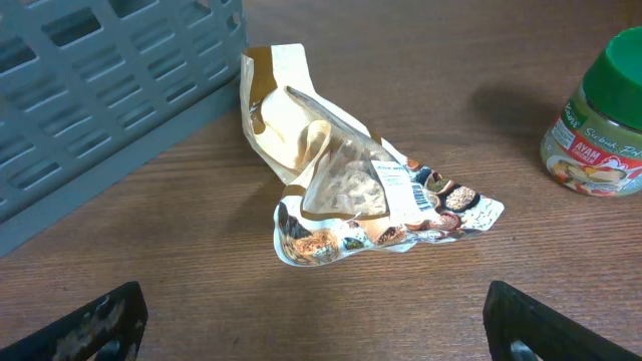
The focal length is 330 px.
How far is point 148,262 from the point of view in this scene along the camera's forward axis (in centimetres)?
22.2

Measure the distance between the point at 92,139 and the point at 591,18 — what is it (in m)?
0.48

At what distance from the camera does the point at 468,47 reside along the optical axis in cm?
32.8

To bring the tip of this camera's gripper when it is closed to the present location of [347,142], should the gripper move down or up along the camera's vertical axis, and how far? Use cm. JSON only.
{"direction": "up", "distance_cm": 5.7}

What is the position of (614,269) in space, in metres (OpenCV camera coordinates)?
(0.174, 0.053, 0.190)

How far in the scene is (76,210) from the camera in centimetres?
25.4

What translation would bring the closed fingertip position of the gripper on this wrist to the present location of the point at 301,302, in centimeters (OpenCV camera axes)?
(-1.0, 3.9, 10.2)

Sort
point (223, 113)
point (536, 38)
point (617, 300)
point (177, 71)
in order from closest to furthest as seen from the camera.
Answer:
point (617, 300)
point (177, 71)
point (223, 113)
point (536, 38)

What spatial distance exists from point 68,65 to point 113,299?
6.64 inches

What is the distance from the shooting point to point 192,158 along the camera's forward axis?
0.900ft

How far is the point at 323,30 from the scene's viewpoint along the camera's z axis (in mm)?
374

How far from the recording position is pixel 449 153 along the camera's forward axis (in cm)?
25.1

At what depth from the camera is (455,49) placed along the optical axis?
1.077 feet

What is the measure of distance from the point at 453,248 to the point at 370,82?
0.17m

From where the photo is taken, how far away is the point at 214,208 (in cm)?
24.3

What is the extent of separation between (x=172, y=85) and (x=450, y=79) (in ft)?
0.79

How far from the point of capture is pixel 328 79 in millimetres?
319

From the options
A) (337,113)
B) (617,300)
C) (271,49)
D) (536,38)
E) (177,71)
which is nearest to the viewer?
(617,300)

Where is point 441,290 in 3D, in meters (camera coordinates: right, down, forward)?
(0.073, 0.066, 0.192)

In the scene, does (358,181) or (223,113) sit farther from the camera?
(223,113)

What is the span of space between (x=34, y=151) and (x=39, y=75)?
5.2 cm

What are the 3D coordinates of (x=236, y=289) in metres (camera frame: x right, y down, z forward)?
(-0.052, 0.069, 0.205)

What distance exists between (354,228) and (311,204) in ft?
0.09

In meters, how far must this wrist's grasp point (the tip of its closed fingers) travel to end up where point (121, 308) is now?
0.05

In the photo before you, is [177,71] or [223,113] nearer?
[177,71]

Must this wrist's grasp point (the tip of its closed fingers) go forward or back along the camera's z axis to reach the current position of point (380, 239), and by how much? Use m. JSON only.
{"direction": "forward", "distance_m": 0.073}
